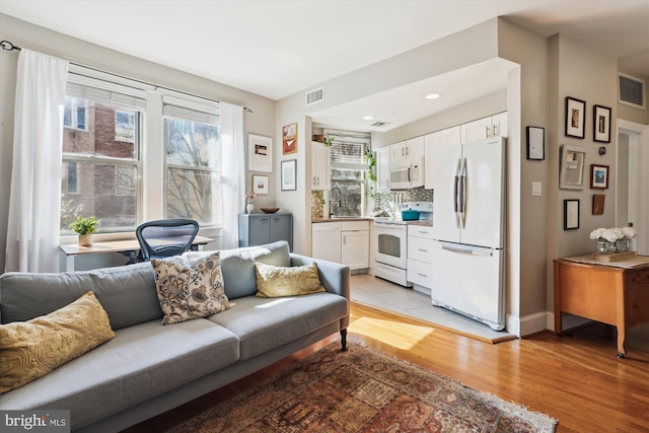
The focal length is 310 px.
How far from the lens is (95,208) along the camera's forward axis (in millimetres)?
3270

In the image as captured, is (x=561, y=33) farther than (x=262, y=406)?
Yes

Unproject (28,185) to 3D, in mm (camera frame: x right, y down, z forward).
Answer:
(-2548, -271, 2699)

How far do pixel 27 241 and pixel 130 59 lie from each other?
6.84ft

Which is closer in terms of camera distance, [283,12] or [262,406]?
[262,406]

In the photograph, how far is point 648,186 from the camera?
380 centimetres

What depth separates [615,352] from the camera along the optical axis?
251 centimetres

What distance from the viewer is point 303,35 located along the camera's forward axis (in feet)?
9.53

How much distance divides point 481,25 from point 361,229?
10.2ft

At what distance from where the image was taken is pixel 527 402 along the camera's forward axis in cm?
187

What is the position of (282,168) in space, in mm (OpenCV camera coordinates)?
(-626, -709, 4660)

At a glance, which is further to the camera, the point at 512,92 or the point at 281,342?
the point at 512,92

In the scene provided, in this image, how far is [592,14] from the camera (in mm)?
2559

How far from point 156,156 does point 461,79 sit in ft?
11.1

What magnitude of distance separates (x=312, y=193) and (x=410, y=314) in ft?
8.48

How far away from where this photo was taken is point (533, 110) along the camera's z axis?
2828 mm

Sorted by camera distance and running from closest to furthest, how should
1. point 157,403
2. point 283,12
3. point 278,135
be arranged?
1. point 157,403
2. point 283,12
3. point 278,135

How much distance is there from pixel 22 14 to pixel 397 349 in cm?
421

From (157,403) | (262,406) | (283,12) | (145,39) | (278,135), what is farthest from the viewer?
(278,135)

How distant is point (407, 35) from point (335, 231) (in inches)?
109

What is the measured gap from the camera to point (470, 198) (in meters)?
3.08

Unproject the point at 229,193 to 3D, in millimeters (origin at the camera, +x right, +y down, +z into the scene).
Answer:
(-1253, -308, 4137)

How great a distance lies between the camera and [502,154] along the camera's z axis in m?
2.80
